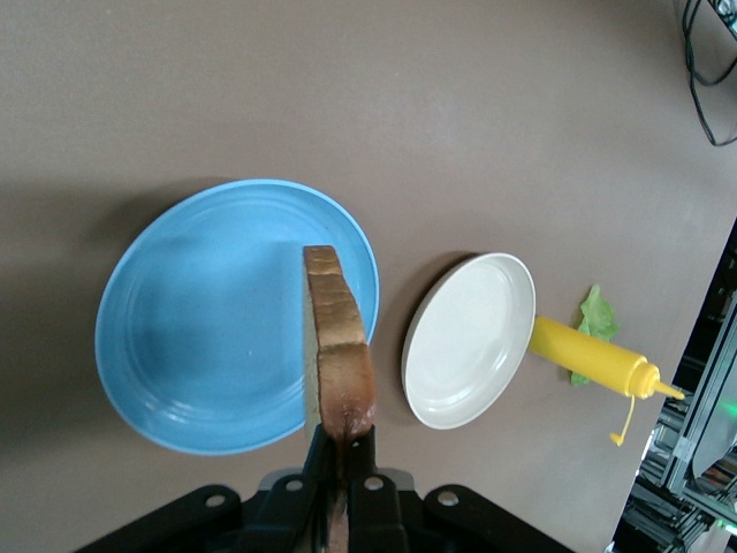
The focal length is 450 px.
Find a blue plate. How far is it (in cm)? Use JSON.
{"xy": [198, 333], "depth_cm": 30.7}
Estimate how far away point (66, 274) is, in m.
0.26
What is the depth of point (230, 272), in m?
0.31
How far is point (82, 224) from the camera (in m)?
0.26
